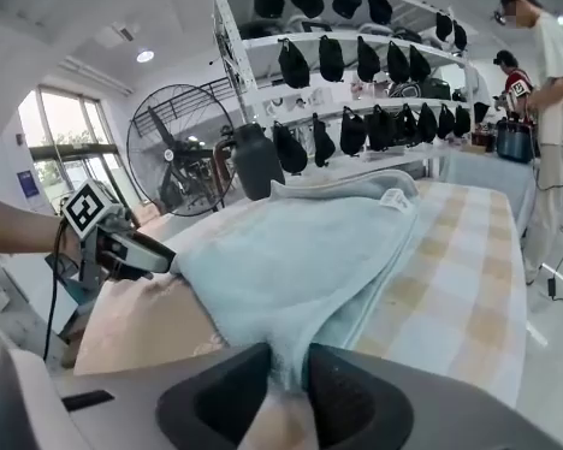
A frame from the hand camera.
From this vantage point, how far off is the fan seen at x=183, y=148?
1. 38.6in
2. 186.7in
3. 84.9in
1

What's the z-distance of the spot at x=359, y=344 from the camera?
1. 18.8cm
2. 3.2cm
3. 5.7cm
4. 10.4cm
4

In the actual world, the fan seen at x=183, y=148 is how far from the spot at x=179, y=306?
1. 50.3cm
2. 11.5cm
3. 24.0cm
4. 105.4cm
4

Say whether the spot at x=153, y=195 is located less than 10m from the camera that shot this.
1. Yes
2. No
1

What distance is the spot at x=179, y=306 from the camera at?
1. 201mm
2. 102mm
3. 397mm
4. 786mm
1

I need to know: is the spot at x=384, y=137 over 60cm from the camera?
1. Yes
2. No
1

